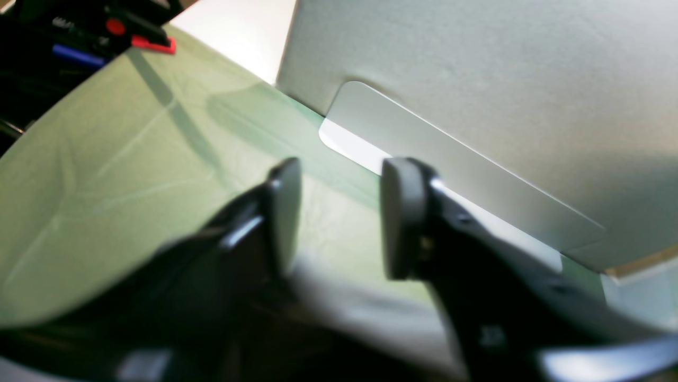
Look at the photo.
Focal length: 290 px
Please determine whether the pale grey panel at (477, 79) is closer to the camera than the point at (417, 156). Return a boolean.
true
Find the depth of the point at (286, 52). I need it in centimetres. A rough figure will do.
43 centimetres
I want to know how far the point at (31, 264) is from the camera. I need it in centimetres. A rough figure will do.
27 centimetres
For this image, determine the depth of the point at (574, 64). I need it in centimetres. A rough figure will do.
33 centimetres
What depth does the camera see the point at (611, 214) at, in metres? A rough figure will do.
0.48 metres
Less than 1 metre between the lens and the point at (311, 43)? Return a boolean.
true
